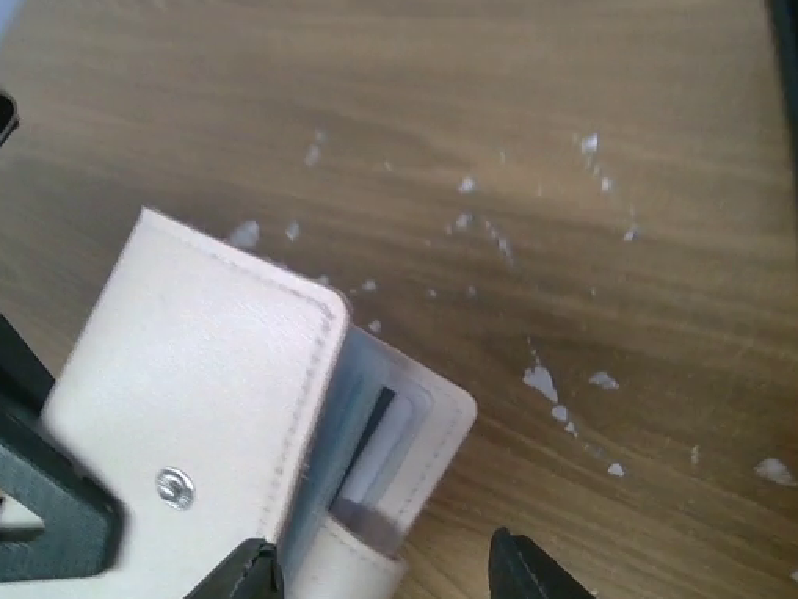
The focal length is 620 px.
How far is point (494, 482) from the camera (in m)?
0.189
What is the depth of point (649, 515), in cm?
16.5
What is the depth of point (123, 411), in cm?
12.8
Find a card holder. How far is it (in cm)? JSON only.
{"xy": [221, 397], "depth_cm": 11.8}
